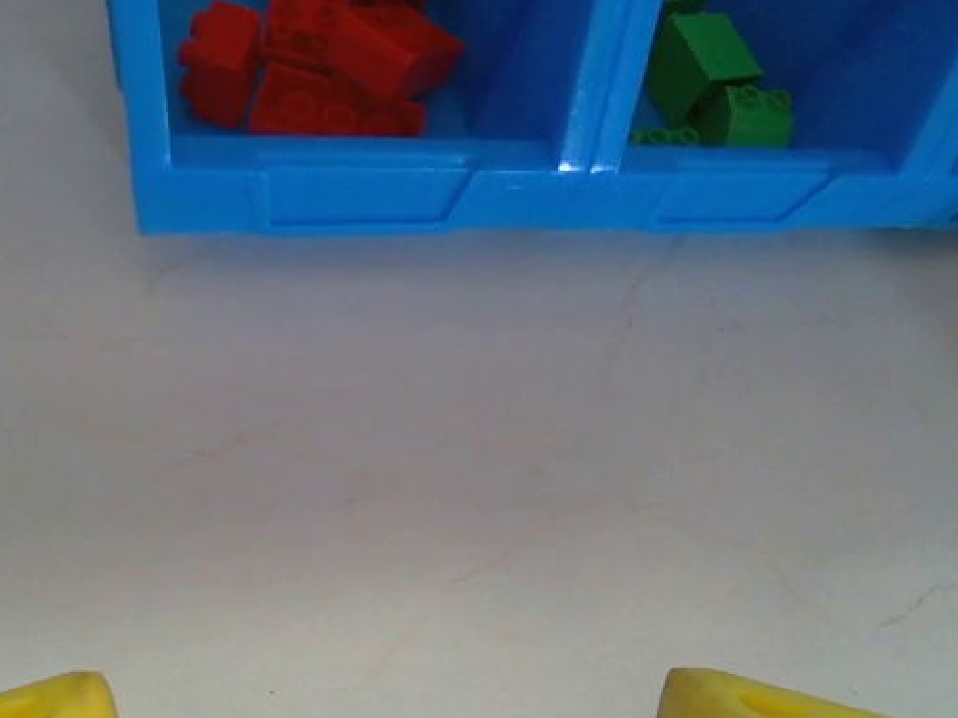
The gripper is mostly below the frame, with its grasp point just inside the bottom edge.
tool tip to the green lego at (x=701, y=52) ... 0.346 m
